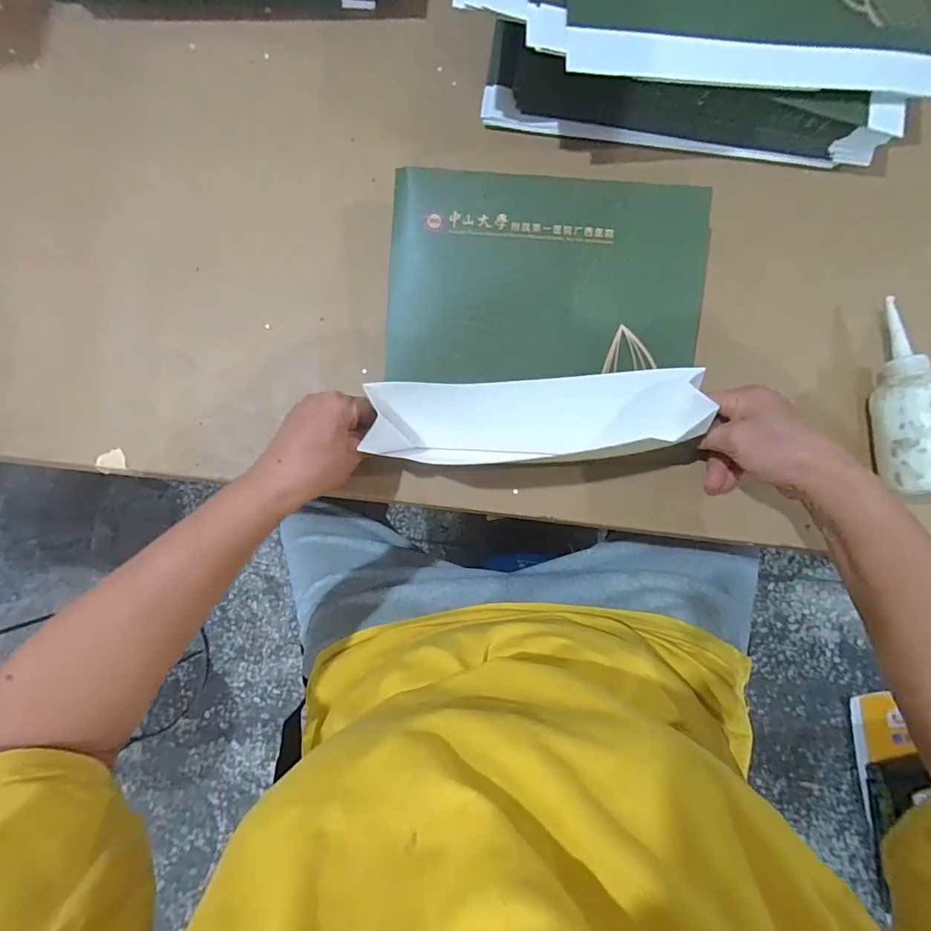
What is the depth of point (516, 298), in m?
0.37
